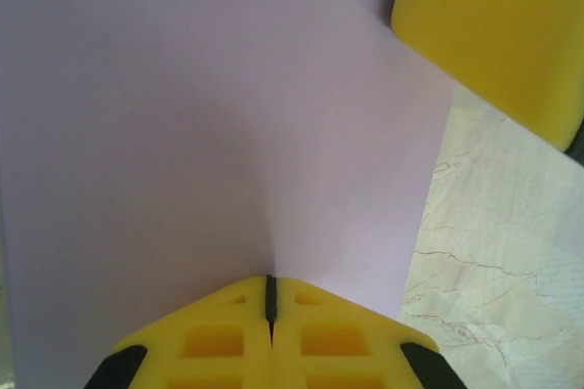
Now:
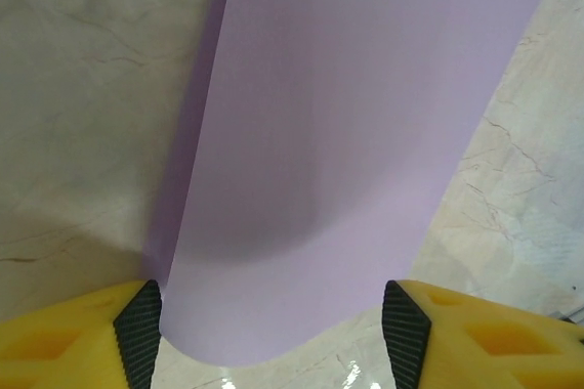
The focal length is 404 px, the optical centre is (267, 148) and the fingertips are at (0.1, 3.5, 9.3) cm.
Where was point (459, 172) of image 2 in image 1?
[399, 306]
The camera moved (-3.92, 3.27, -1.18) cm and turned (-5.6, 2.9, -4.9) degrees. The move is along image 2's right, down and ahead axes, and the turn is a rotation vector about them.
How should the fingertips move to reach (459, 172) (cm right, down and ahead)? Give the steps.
In image 1: (399, 306)
Lens distortion: small
With the camera's turn undone = (399, 306) rotated by (5.6, -2.9, 4.9) degrees = (361, 269)
Parallax in x = 361 - 459 = -98 px
Pixels from centre = 361 - 267 = 94 px
Depth = (focal length * move right - pixels from centre * move ahead) / parallax = (404 * (-3.92) - 94 * (-1.18)) / (-98) = (-1583.68 - (-110.92)) / (-98) = -1472.76 / (-98) = 15.0 cm
Right of the camera = (x - centre x) * depth / focal length = (459 - 267) * 15.0 / 404 = 7.1 cm
Down from the camera = (y - centre y) * depth / focal length = (172 - 148) * 15.0 / 404 = 0.9 cm
Offset = (right, down, depth) - fingertips = (7.1, 0.9, 15.0) - (0.1, 3.5, 9.3) = (7.0, -2.6, 5.7) cm
Between the fingers? no
